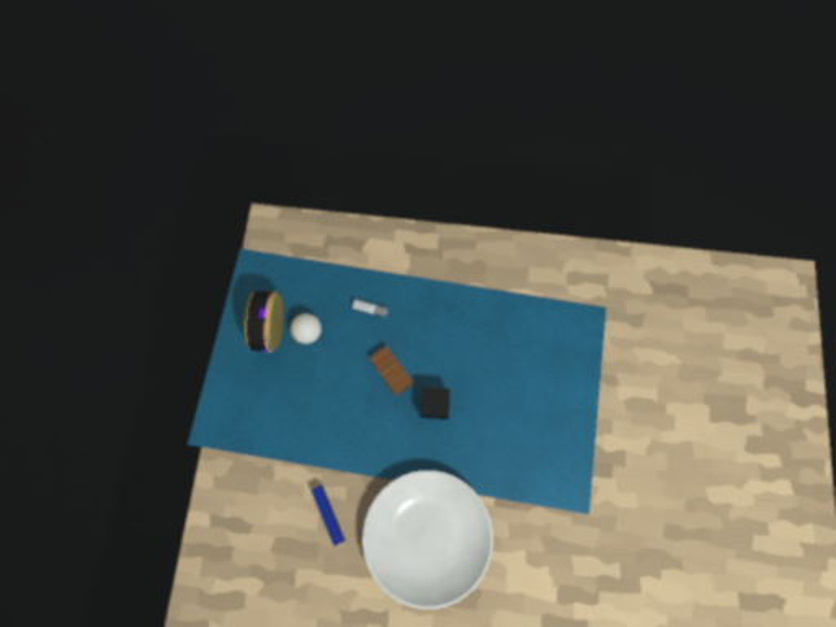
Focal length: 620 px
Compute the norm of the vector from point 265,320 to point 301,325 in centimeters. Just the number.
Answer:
5.8
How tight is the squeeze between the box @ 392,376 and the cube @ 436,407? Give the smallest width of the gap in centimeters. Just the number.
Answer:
1.6
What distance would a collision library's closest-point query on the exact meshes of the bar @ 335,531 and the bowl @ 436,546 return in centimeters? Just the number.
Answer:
2.8
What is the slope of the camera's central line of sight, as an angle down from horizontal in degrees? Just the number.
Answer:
73
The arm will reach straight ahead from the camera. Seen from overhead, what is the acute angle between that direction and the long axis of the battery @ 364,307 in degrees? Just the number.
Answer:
75
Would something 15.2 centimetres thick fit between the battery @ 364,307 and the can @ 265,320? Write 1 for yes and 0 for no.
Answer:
0
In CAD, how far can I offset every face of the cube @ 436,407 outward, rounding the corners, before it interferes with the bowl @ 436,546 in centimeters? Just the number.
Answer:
7.2
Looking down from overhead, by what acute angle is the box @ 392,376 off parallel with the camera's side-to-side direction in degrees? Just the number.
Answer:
54
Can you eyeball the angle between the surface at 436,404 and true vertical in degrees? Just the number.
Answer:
90
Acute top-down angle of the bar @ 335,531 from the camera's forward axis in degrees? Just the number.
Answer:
27
